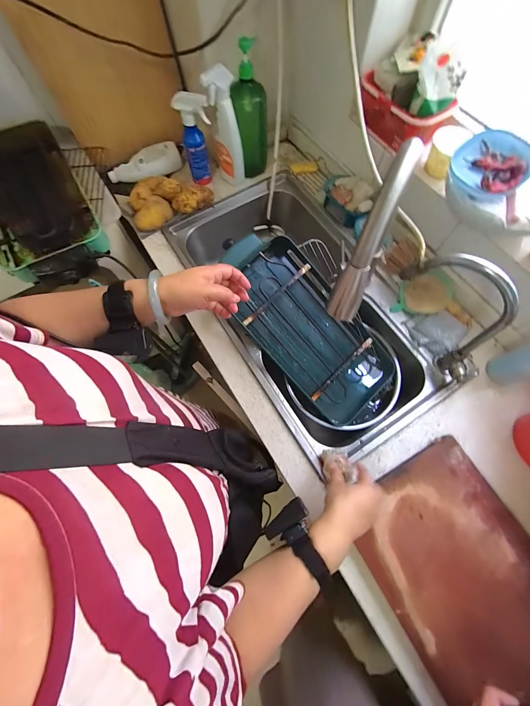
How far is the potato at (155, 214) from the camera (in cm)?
76.2
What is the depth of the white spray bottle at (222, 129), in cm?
73.4
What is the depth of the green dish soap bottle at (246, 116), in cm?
73.6
